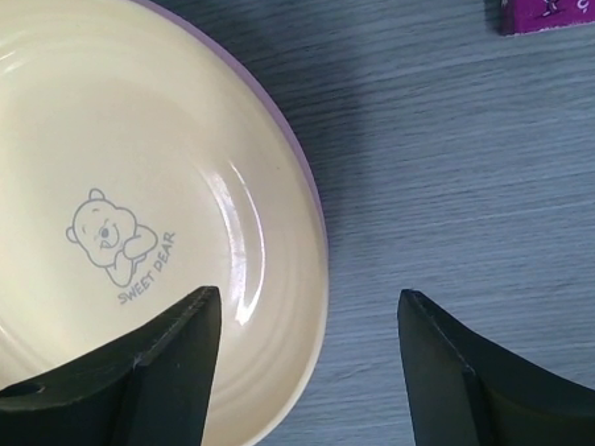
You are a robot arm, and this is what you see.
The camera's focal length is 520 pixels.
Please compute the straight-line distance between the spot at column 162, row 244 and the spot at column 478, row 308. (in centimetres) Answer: 14.3 centimetres
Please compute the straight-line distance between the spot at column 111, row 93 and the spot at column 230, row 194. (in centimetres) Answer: 6.1 centimetres
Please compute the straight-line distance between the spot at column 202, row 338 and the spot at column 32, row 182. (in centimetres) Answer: 14.4 centimetres
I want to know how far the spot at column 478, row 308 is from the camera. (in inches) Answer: 9.1 inches
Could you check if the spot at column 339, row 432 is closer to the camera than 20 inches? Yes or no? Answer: yes
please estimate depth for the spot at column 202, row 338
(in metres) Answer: 0.125 metres
